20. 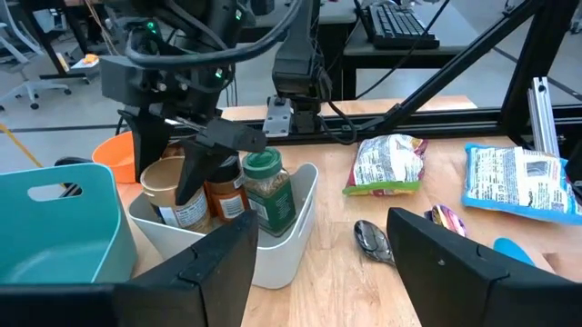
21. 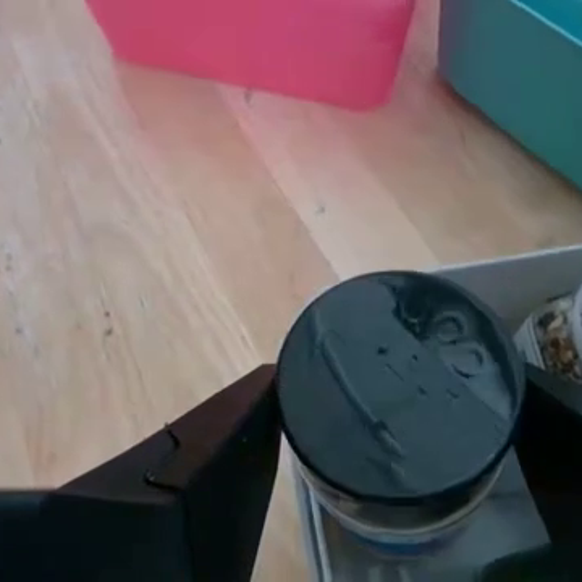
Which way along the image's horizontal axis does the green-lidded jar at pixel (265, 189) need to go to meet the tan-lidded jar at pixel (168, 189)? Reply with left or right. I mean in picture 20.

left

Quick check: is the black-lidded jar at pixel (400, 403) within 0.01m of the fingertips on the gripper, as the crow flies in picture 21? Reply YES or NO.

NO

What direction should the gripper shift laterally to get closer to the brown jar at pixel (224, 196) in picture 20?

left

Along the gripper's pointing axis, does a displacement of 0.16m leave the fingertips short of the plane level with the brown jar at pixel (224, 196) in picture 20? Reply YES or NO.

YES

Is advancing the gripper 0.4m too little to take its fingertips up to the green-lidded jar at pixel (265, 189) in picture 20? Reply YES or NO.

NO

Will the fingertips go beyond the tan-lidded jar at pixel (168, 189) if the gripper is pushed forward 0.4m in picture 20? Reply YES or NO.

YES

